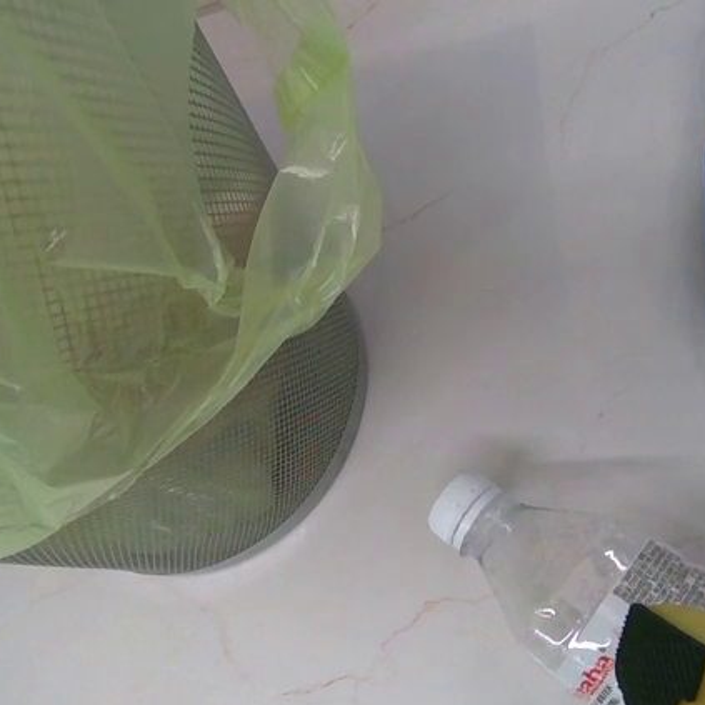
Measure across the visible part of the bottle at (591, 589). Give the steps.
Real size ≈ 5.7 cm
Edges: (538, 662), (634, 532)
Apparent size = √((634 - 538)² + (662 - 532)²) = 162 px
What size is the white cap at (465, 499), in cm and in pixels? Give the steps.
Real size ≈ 3.1 cm
Edges: (439, 537), (483, 476)
Apparent size = √((483 - 439)² + (537 - 476)²) = 75 px
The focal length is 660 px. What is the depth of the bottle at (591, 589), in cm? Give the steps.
Depth = focal length · real size / apparent size = 660 · 5.7 / 162 = 23.2 cm
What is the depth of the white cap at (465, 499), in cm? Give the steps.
Depth = focal length · real size / apparent size = 660 · 3.1 / 75 = 27.3 cm
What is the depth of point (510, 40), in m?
0.387
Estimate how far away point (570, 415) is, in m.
0.302
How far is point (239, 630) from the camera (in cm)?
33.4
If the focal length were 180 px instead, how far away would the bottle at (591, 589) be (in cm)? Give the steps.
Depth = focal length · real size / apparent size = 180 · 5.7 / 162 = 6.3 cm
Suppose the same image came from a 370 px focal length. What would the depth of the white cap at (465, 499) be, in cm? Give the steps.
Depth = focal length · real size / apparent size = 370 · 3.1 / 75 = 15.3 cm
